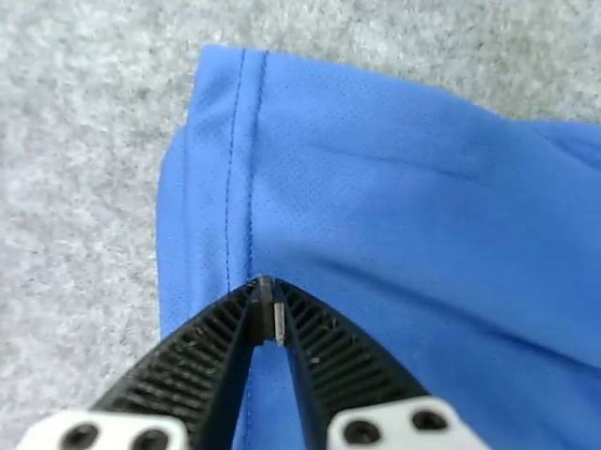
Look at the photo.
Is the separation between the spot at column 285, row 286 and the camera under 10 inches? yep
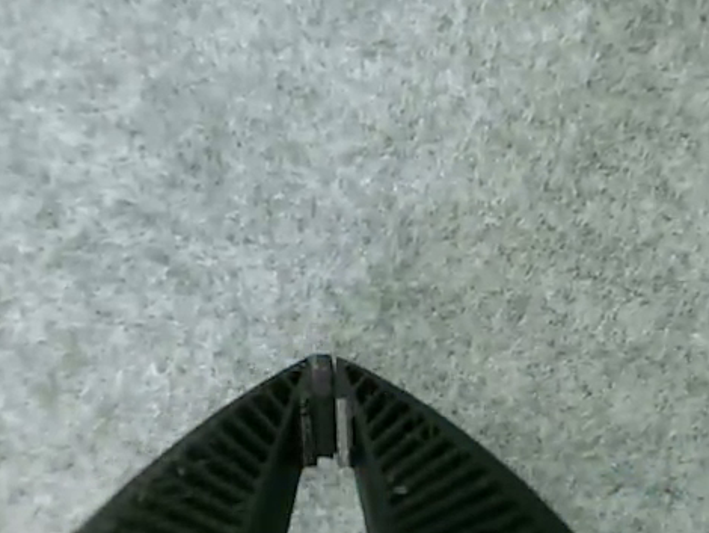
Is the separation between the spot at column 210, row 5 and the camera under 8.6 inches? yep
